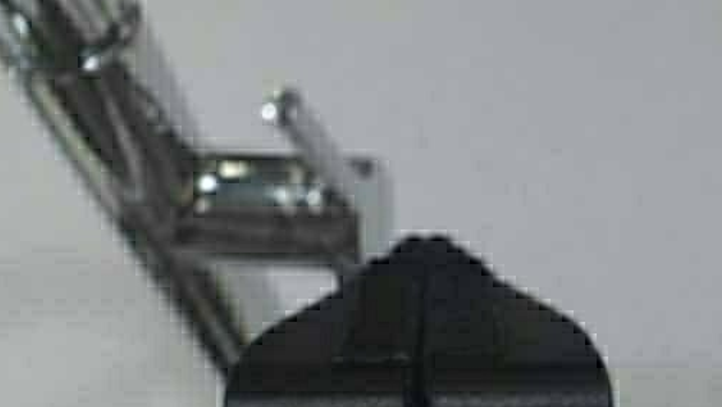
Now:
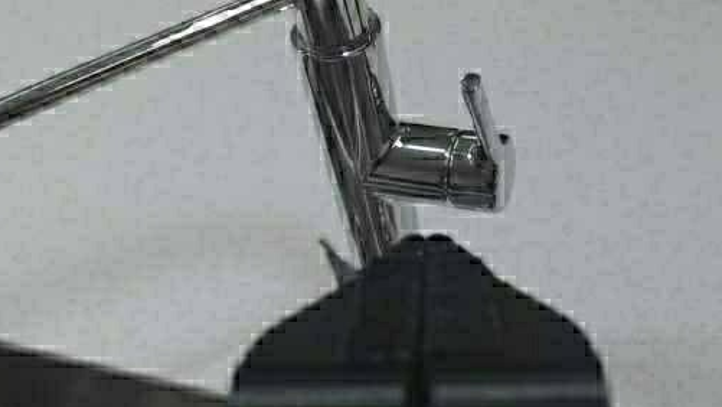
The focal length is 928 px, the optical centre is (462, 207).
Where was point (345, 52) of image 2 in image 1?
[87, 61]
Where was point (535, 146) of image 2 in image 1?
[436, 129]
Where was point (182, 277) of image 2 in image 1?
out of view
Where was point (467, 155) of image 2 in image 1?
[310, 198]
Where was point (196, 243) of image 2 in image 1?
[10, 294]
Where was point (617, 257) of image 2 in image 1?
[549, 269]
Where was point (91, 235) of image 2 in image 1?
out of view
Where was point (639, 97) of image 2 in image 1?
[560, 56]
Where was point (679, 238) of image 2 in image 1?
[625, 237]
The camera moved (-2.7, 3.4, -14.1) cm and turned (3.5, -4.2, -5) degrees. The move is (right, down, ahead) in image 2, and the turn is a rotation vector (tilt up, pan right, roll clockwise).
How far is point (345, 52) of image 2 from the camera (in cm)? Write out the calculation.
In image 1: (87, 61)
Lens distortion: small
Without the rotation = (87, 61) rotated by (-3.5, 4.2, 5) degrees = (178, 94)
Parallax in x = 178 - 345 = -167 px
Pixels from centre = 178 - 462 = -284 px
Depth = (focal length × move right - pixels from centre × move ahead) / parallax = (928 × (-2.7) - (-284) × (-14.1)) / (-167) = (-2505.6 - 4004.4) / (-167) = -6510 / (-167) = 39.0 cm
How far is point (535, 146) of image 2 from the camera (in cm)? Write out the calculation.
In image 1: (436, 129)
Lens distortion: small
Without the rotation = (436, 129) rotated by (-3.5, 4.2, 5) degrees = (508, 187)
Parallax in y = 187 - 146 = 41 px
Pixels from centre = 187 - 207 = -20 px
Depth = (focal length × move down - pixels from centre × move ahead) / parallax = (928 × 3.4 - (-20) × (-14.1)) / 41 = (3155.2 - 282) / 41 = 2873.2 / 41 = 70.1 cm
